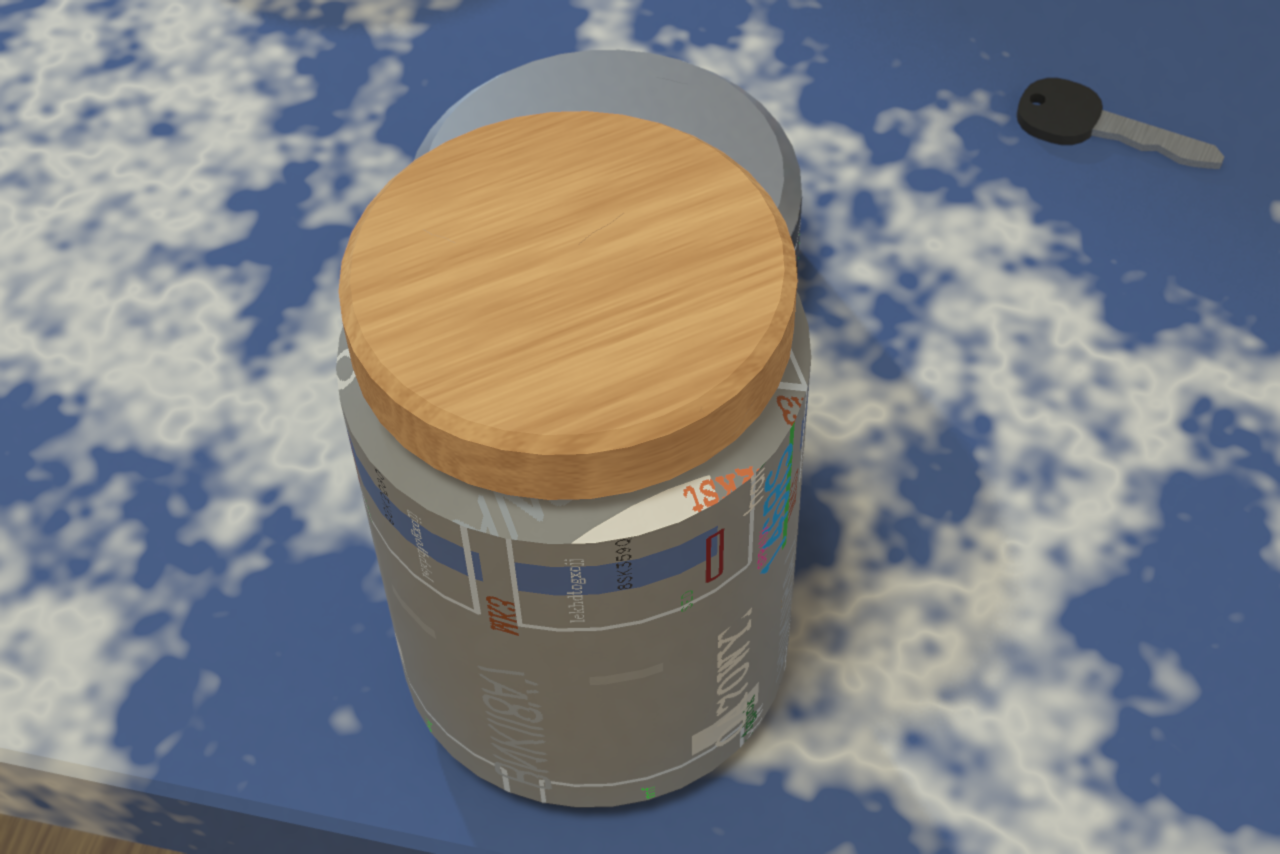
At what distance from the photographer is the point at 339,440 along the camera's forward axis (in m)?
0.410

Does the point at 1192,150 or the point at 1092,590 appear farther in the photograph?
the point at 1192,150

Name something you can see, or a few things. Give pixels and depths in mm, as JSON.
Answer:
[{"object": "jar", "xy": [580, 447], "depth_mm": 269}]

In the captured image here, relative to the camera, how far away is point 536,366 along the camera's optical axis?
276mm

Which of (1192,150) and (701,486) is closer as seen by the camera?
(701,486)

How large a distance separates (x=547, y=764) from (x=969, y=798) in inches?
3.16

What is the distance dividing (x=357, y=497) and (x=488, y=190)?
0.121 metres

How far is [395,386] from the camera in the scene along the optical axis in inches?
10.84

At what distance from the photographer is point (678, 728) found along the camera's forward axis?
0.334 meters

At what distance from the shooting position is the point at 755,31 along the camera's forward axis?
48.6cm

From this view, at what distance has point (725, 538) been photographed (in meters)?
0.295

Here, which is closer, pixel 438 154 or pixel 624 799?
pixel 438 154

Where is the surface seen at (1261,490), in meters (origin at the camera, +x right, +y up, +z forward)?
(0.129, -0.013, 0.397)

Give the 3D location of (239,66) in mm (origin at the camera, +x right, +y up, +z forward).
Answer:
(-101, 91, 482)

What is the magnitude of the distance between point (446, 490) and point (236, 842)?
12.4cm

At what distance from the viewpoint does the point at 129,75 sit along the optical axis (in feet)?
1.578

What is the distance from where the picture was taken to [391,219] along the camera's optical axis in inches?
11.59

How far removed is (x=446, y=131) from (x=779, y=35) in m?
0.109
